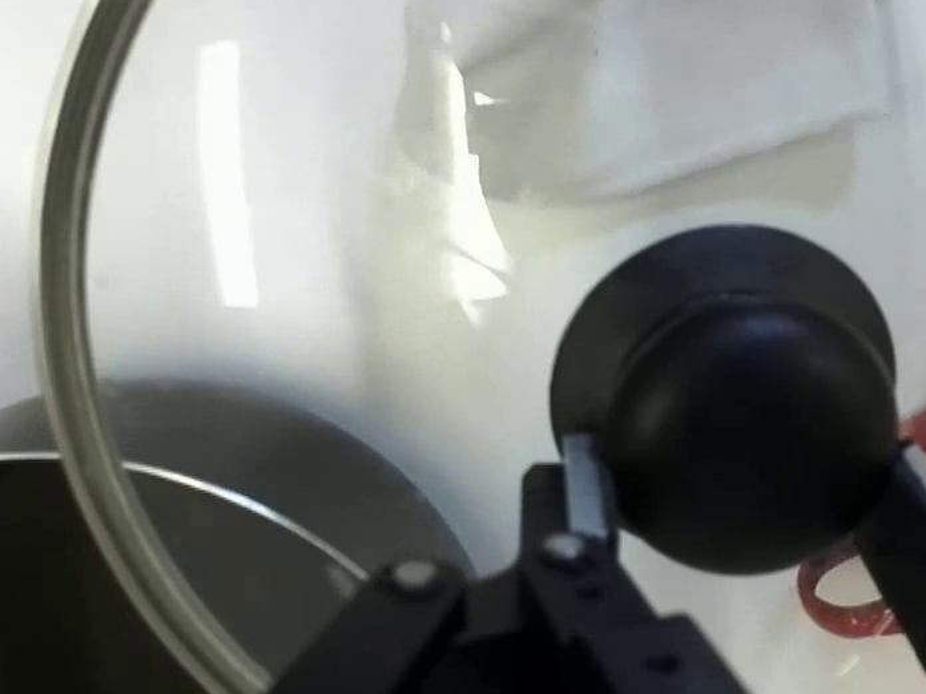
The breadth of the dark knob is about 0.051 m.
